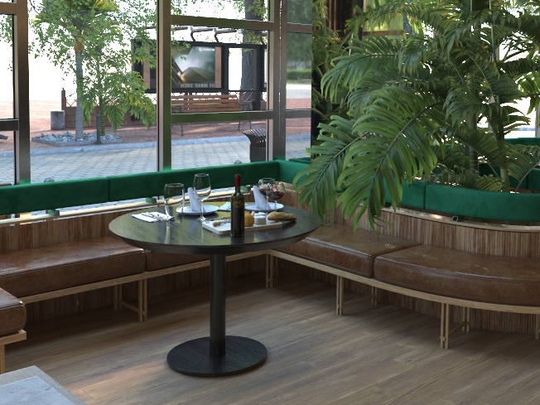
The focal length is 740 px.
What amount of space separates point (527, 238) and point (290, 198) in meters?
2.02

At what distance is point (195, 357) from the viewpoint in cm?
412

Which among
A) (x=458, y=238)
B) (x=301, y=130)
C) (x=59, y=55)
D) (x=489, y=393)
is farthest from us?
(x=301, y=130)

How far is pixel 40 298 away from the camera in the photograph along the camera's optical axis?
14.1ft

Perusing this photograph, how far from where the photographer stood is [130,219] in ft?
13.4

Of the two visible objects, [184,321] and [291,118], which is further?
[291,118]

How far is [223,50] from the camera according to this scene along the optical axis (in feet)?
18.2

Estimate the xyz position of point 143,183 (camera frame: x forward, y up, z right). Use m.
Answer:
(5.09, 0.13, -0.83)

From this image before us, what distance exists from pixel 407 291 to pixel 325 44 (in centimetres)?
223

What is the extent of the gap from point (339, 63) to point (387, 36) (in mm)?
855

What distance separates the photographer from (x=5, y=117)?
4688 mm

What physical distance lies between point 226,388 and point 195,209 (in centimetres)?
101

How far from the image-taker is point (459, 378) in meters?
3.79

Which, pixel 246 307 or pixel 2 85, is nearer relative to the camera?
pixel 2 85

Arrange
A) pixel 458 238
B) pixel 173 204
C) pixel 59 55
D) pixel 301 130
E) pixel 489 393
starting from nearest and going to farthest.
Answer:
pixel 489 393 → pixel 173 204 → pixel 458 238 → pixel 59 55 → pixel 301 130

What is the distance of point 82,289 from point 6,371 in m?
0.57

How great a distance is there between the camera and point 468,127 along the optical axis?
16.3 feet

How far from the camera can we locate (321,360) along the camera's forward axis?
4.07 meters

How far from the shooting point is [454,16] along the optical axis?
5036mm

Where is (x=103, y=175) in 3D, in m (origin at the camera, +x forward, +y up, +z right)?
(5.13, 0.19, -1.10)

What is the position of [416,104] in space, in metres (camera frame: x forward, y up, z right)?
(4.88, 0.66, 0.98)

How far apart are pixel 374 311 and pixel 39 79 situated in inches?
102

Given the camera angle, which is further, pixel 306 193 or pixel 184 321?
pixel 306 193
